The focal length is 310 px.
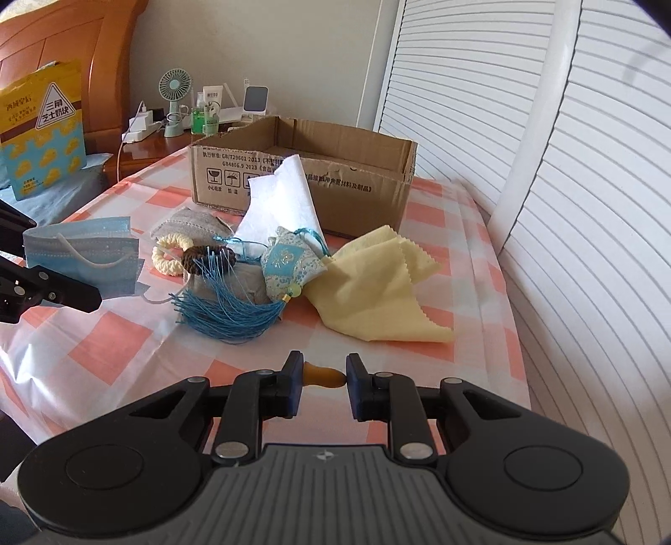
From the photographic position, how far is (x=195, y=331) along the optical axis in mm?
217

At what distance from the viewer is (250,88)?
719 millimetres

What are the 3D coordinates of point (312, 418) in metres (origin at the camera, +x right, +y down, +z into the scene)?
(-0.008, 0.079, 0.179)

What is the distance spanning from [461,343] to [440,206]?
272mm

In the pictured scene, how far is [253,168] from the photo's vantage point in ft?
1.014

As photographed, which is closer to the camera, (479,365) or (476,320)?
(479,365)

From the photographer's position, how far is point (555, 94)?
263 mm

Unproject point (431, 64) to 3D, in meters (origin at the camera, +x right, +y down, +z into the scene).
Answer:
(0.272, -0.568, 0.614)

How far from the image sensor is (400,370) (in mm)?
213

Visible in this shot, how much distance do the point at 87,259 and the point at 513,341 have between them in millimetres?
334

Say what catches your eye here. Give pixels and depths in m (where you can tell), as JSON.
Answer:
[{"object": "yellow-blue bag", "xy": [42, 126]}, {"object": "wooden nightstand", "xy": [159, 147], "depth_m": 0.692}]

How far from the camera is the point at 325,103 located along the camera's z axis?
97.3cm

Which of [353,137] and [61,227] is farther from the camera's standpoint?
[353,137]

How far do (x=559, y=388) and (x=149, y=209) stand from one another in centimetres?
56.7

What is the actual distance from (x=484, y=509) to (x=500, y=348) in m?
0.239

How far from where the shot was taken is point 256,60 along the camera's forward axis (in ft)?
2.713

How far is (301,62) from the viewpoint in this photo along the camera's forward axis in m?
0.859
